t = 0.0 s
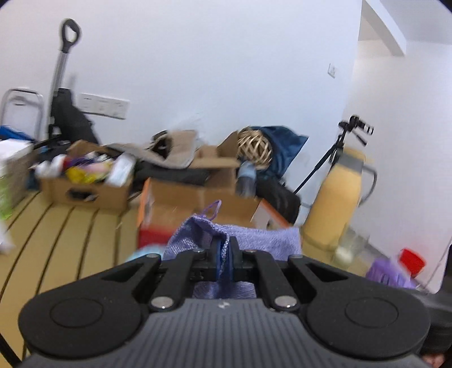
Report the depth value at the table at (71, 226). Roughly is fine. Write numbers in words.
three hundred twenty-six millimetres
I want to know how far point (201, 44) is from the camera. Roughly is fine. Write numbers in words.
eight hundred sixty-five millimetres
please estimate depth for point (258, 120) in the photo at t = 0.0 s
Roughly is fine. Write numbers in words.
one thousand one hundred thirty-one millimetres
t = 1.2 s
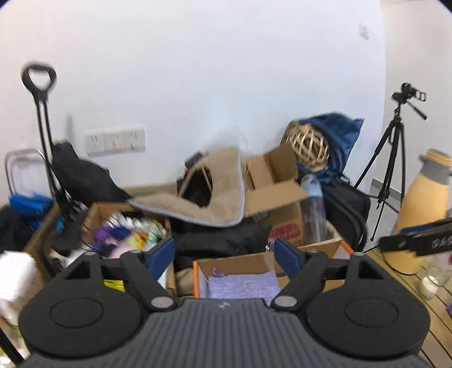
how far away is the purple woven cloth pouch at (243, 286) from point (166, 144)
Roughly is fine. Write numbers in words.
six hundred twenty millimetres
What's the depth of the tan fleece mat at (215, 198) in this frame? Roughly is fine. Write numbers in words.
five hundred forty millimetres
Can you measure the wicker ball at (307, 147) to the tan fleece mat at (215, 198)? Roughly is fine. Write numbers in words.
four hundred sixty-six millimetres
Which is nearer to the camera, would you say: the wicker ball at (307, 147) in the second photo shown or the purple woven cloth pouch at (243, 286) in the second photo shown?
the purple woven cloth pouch
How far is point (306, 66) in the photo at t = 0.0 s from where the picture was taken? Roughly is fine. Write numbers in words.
one thousand one hundred five millimetres
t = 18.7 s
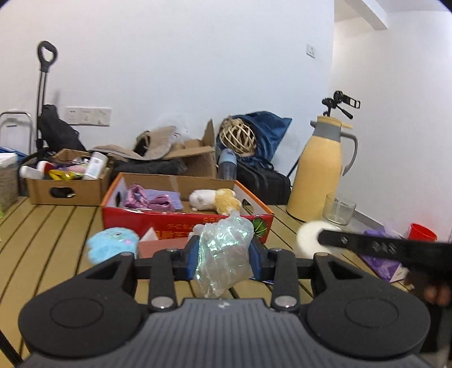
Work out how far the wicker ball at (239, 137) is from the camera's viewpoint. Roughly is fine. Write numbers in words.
one thousand thirty millimetres
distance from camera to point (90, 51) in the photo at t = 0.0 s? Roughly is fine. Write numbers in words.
six hundred seventy-nine millimetres
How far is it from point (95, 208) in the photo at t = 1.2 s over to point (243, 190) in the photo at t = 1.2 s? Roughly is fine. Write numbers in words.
four hundred millimetres
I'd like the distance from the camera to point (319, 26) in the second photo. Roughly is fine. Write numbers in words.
seven hundred twenty millimetres
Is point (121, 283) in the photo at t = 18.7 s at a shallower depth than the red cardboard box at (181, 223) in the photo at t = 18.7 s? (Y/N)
Y
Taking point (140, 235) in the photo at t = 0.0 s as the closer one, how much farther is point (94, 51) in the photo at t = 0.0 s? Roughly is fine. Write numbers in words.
three hundred eighty-one millimetres
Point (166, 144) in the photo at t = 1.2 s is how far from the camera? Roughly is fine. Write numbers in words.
seven hundred ninety-six millimetres
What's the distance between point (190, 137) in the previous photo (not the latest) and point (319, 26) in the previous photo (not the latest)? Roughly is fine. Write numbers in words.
eight hundred forty-three millimetres
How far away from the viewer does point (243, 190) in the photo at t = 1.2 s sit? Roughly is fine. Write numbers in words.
five hundred thirty-four millimetres
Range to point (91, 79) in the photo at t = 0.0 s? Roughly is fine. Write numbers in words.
seven hundred forty-one millimetres
